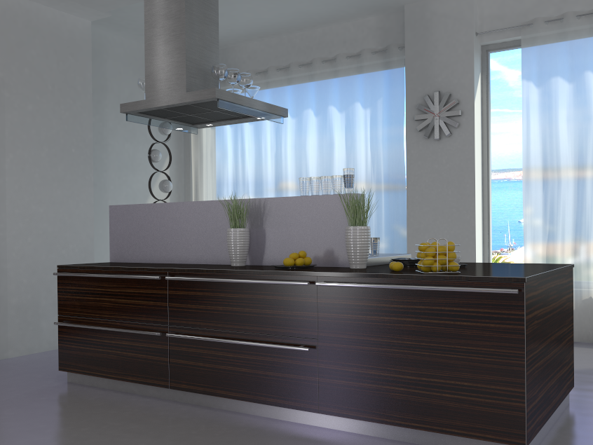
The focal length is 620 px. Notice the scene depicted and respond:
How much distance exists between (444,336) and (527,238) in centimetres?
350

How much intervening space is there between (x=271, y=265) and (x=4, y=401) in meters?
1.93

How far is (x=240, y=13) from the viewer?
274 inches

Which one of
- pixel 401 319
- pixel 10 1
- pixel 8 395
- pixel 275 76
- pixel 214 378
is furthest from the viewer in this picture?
pixel 275 76

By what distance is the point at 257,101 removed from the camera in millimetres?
4847

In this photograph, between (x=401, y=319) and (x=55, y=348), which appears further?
(x=55, y=348)

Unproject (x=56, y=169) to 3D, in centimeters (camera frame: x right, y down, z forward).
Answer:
(-226, -49, 595)

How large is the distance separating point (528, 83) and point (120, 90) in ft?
15.5

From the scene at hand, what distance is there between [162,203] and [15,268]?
1.85 meters

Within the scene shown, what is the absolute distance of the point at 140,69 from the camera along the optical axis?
315 inches

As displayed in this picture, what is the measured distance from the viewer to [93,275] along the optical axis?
425 centimetres

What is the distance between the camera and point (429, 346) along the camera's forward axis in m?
2.98

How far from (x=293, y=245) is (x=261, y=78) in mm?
4347

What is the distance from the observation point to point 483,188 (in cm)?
643

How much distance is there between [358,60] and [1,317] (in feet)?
14.8

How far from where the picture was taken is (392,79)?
678cm

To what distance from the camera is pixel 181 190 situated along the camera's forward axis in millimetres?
8567

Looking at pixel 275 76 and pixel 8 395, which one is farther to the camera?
pixel 275 76

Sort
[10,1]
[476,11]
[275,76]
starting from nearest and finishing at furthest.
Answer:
[10,1], [476,11], [275,76]

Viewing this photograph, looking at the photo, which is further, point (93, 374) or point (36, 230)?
point (36, 230)

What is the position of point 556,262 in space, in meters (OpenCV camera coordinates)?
(2.50, 0.38, 5.89)

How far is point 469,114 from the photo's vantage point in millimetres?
6271

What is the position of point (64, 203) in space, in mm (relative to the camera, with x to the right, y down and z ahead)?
(-2210, -178, 6006)
